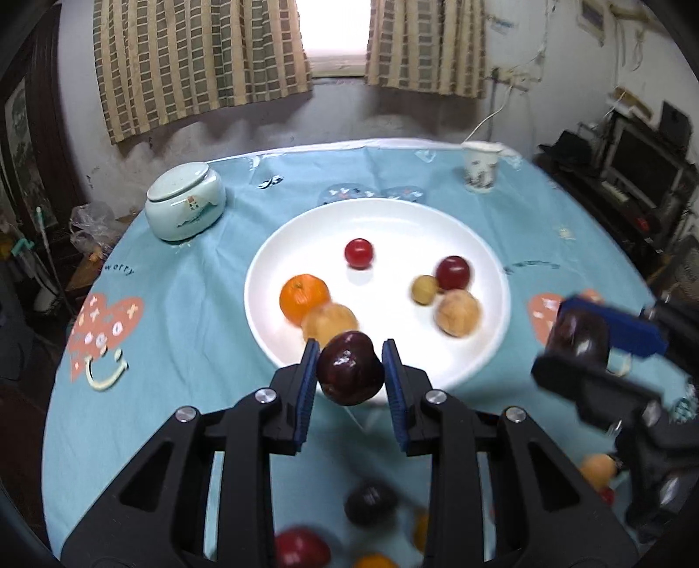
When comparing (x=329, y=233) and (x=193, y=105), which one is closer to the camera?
(x=329, y=233)

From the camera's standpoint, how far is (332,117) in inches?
35.47

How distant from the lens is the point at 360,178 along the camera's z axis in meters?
0.438

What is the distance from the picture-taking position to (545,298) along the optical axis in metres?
0.254

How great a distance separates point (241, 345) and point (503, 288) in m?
0.252

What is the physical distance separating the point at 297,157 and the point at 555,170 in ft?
3.794

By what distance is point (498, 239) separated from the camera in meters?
0.329

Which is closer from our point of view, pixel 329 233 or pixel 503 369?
pixel 503 369

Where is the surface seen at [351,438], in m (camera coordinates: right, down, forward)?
(0.001, 0.120, 0.173)

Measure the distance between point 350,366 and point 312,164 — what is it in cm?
46.5

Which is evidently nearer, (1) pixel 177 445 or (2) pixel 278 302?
(1) pixel 177 445

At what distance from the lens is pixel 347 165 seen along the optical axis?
0.475 metres

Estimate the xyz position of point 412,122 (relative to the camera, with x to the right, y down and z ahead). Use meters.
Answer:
(0.255, -0.623, 0.940)

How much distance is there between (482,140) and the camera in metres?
0.970

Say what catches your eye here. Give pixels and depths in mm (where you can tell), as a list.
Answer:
- dark plum [349,373]: 103 mm
- white plate [393,218]: 329 mm
- window [338,31]
- curtains [201,65]

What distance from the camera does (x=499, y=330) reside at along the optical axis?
195 mm

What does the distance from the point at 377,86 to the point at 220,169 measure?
27.32 inches

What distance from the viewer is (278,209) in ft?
1.245
